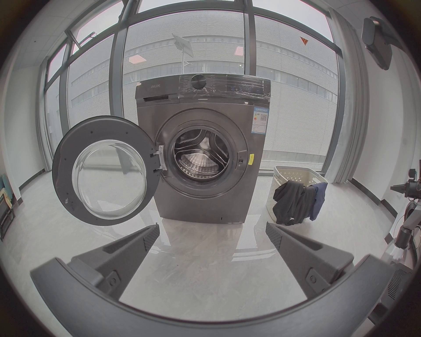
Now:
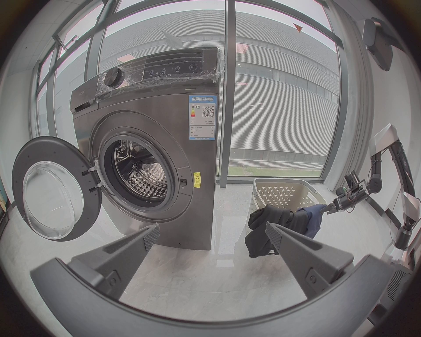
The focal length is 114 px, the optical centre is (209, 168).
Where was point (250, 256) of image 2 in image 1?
[277, 222]
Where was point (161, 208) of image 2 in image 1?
[215, 184]
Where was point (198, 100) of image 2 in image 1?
[258, 110]
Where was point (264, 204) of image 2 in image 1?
[286, 180]
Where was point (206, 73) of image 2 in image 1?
[265, 96]
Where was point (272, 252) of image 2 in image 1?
[292, 219]
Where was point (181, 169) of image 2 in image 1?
[241, 152]
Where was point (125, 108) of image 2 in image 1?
[207, 106]
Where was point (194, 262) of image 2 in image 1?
[232, 233]
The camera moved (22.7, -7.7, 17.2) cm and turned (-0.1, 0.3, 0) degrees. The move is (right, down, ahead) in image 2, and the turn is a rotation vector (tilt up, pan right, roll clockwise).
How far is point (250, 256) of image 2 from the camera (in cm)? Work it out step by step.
Match in image 1: (277, 222)
Lens distortion: too large to triangulate
Depth ≈ 44.0 cm
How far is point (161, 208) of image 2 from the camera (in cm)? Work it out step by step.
Match in image 1: (215, 184)
Lens distortion: too large to triangulate
Depth ≈ 41.1 cm
